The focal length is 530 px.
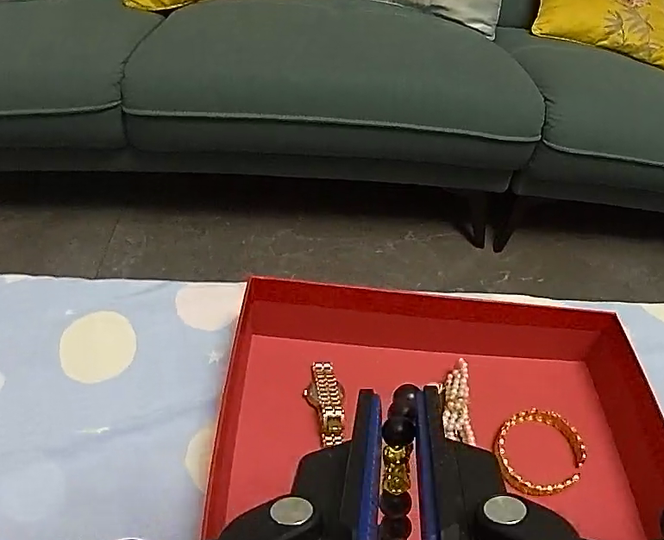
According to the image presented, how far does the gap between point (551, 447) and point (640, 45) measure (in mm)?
1164

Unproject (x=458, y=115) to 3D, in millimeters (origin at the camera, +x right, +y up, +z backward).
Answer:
(199, 250, -818)

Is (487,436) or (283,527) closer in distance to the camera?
(283,527)

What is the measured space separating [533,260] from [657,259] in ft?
1.255

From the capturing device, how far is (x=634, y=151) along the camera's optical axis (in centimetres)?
85.8

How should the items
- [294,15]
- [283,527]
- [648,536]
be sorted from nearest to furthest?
[283,527] → [648,536] → [294,15]

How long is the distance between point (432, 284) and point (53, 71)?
30.46 inches

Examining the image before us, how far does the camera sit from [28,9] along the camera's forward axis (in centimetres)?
85.1

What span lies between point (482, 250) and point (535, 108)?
1.128ft

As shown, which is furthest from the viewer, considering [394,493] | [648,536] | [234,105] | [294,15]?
[294,15]

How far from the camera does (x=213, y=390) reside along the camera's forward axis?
0.987 feet

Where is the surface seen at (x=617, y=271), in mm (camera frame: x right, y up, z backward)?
(644, -2, -1093)

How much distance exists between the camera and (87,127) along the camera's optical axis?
2.534 feet

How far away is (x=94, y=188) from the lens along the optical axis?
110.2 centimetres

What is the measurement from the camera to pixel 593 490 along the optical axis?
0.266 metres

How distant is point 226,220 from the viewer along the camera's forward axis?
1.067 m

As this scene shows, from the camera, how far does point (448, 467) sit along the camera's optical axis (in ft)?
0.291

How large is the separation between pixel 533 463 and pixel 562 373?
0.082 meters

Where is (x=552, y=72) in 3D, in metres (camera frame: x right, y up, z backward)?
(0.413, 0.384, -0.914)

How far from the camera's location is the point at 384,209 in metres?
1.155

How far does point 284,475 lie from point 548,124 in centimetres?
79.4

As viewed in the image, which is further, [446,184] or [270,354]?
[446,184]

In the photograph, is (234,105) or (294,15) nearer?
(234,105)
